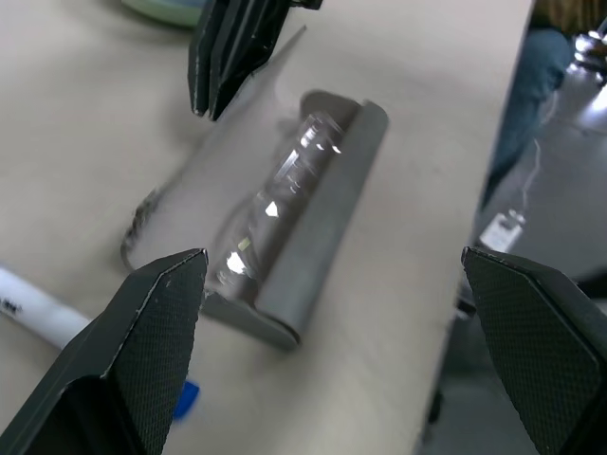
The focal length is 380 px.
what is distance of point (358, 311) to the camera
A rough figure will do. Roughly 7 inches from the viewpoint.
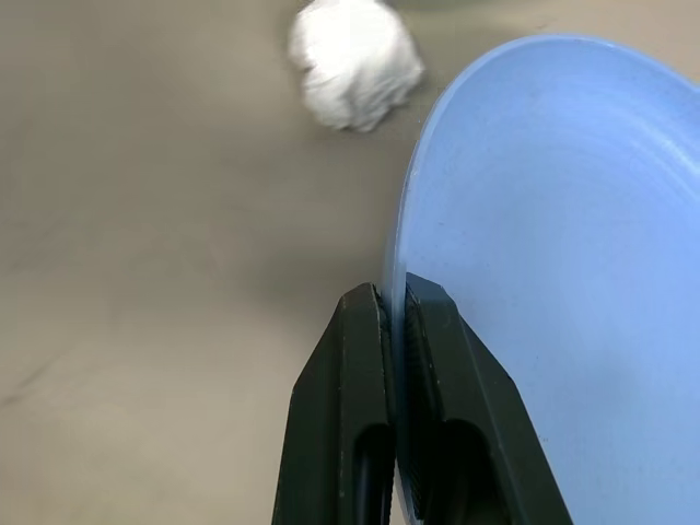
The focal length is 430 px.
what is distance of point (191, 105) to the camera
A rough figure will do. Roughly 6 inches from the viewpoint.
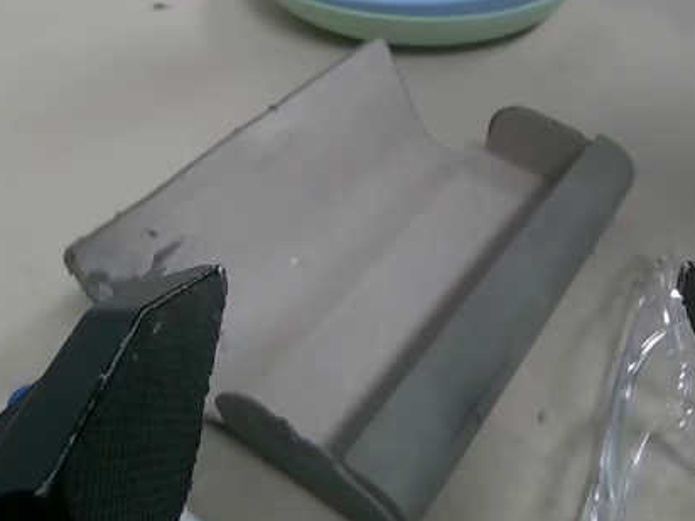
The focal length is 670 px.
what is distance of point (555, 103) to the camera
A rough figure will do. Roughly 12 inches from the viewpoint.
